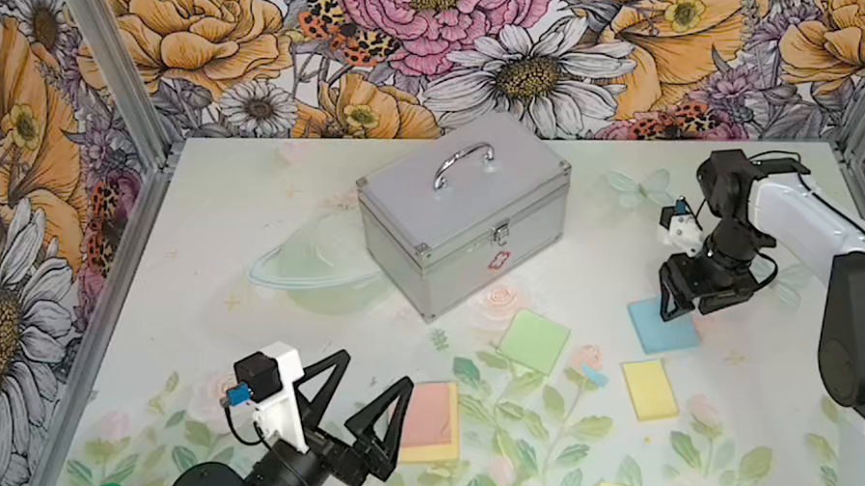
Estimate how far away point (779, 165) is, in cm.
79.6
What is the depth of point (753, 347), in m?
0.999
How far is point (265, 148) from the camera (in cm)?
125.6
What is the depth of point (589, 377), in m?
0.969
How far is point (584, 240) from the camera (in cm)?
112.3
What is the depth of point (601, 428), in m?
0.926
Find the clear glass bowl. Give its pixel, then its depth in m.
(332, 267), 1.080 m
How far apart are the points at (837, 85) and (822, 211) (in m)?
0.616
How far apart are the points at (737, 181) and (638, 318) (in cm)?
29.7
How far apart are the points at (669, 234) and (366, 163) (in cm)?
51.9
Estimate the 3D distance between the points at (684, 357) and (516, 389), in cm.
23.7
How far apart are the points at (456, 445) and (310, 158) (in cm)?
56.6
